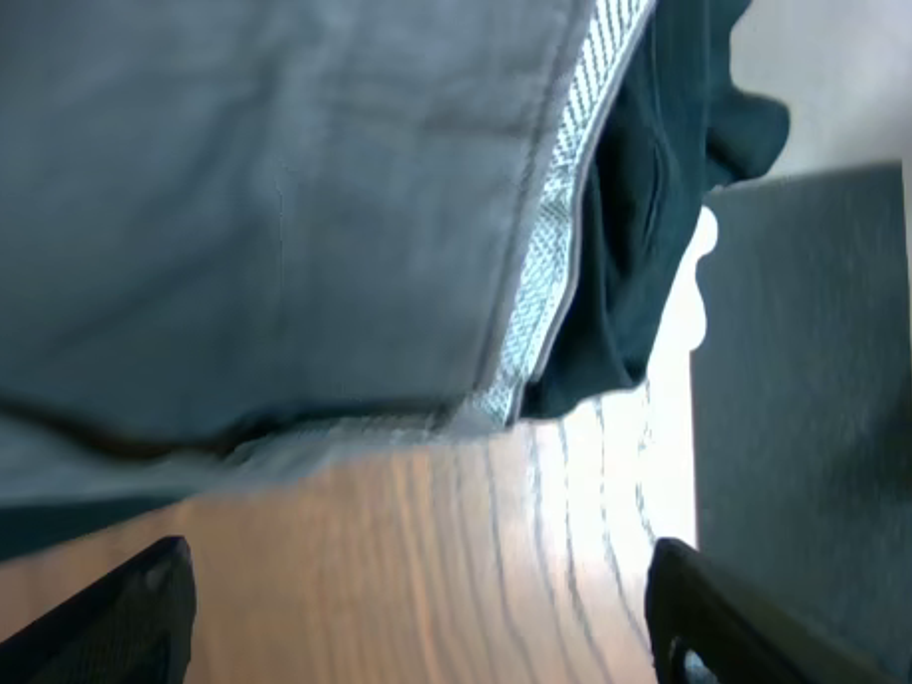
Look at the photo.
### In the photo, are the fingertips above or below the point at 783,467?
below

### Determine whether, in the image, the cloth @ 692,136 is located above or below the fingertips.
above

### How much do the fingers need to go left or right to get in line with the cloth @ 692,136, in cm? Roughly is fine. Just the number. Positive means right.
7

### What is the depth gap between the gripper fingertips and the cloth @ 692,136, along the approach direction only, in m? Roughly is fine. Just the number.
0.10

